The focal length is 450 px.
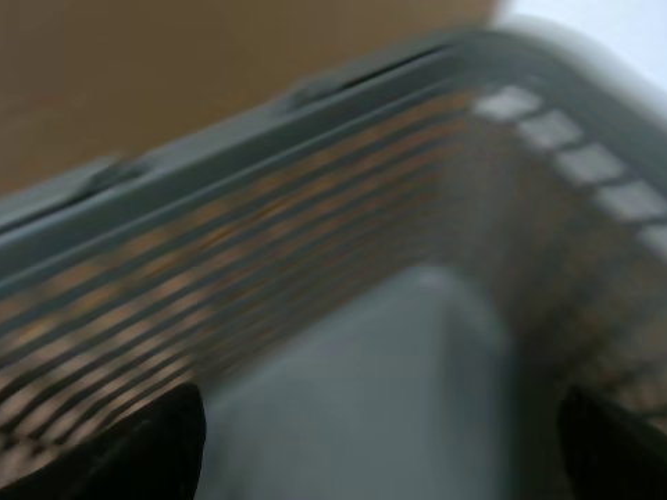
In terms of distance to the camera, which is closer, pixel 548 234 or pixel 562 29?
pixel 548 234

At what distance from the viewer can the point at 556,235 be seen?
326mm

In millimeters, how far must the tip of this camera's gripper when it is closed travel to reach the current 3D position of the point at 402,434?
317

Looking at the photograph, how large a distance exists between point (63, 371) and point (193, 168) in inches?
6.06

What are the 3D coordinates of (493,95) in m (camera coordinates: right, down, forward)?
(0.112, -0.108, 0.304)

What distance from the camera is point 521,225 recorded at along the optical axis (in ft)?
1.156

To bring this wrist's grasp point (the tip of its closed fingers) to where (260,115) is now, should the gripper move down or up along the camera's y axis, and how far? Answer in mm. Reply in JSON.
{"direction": "up", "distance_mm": 103}

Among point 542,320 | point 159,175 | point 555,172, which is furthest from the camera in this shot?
point 542,320

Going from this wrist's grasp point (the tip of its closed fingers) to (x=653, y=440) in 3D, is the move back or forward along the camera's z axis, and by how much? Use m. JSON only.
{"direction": "back", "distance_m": 0.032}

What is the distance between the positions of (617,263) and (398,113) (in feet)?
0.586

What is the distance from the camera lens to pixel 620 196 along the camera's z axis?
10.47 inches

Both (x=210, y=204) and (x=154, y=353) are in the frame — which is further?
(x=154, y=353)

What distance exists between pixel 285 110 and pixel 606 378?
31.1 cm

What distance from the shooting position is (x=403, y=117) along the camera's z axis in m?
0.287

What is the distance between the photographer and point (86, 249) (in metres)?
0.227

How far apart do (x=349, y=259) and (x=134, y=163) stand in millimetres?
195

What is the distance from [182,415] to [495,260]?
14.19 inches

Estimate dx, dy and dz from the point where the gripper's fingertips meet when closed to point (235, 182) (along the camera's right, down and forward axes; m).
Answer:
(-0.060, -0.070, 0.153)

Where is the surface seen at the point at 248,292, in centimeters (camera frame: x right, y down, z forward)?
(-6.0, 3.0, 32.8)

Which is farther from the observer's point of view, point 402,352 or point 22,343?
point 402,352

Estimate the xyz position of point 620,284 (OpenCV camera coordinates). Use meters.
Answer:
(0.197, 0.023, 0.291)

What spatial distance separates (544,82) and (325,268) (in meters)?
0.206

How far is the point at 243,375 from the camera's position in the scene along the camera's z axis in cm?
40.8

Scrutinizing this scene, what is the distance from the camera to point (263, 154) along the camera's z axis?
0.805 feet

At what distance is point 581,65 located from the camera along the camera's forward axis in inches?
10.47

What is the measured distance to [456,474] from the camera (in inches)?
14.29

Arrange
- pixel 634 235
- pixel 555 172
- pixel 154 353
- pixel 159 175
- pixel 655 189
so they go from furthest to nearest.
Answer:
pixel 154 353
pixel 555 172
pixel 634 235
pixel 655 189
pixel 159 175
